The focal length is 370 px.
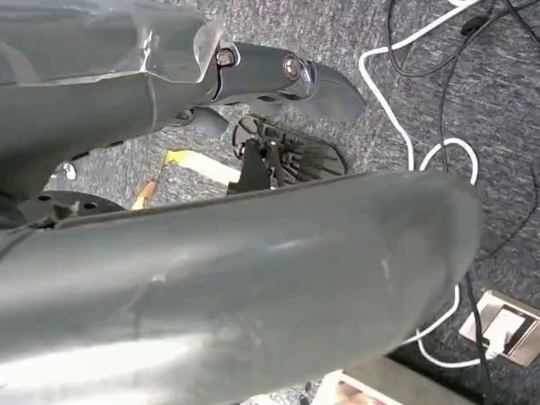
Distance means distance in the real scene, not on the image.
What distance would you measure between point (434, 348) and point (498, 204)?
1.055 feet

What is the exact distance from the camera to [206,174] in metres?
0.863

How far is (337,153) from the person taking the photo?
2.241 ft

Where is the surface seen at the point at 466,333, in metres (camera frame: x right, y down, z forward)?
(0.372, 0.249, 0.693)

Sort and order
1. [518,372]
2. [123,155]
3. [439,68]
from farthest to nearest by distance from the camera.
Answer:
[123,155], [518,372], [439,68]

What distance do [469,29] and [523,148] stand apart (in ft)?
0.638

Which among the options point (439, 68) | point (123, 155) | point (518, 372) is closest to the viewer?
point (439, 68)

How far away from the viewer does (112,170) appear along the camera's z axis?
1.014 meters

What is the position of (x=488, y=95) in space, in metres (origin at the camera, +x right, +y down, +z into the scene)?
(0.328, -0.160, 0.550)

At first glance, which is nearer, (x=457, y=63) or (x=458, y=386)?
(x=457, y=63)

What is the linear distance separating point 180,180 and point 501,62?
2.250ft

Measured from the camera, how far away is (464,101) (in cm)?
56.8

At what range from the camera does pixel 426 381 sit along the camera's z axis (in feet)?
2.409

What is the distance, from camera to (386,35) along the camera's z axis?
587 mm

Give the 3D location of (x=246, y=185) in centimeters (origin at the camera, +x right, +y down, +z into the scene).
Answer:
(-3.2, -2.4, 50.1)

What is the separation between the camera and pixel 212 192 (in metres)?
0.872

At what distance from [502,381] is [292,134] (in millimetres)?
619

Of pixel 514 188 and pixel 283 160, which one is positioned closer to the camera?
pixel 514 188

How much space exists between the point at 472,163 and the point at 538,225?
5.55 inches

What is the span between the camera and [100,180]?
41.55 inches

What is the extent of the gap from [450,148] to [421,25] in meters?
0.198

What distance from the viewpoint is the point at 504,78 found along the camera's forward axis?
53.5cm

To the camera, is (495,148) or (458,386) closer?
(495,148)
